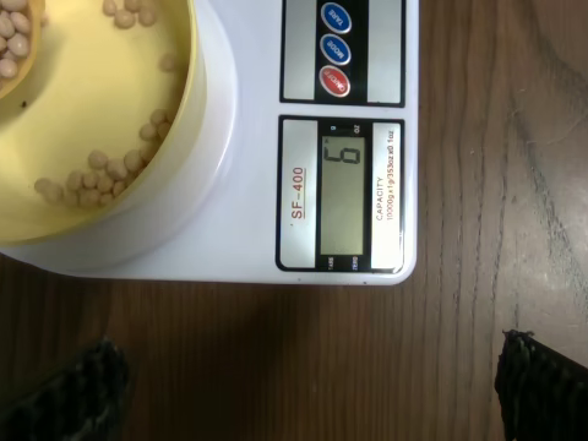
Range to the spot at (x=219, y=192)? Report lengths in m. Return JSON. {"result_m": 0.176}
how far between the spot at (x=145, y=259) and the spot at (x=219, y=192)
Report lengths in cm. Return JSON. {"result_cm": 4.4}
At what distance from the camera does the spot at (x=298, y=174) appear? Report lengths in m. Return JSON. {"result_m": 0.175}
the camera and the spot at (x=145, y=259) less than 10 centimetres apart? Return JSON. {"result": false}
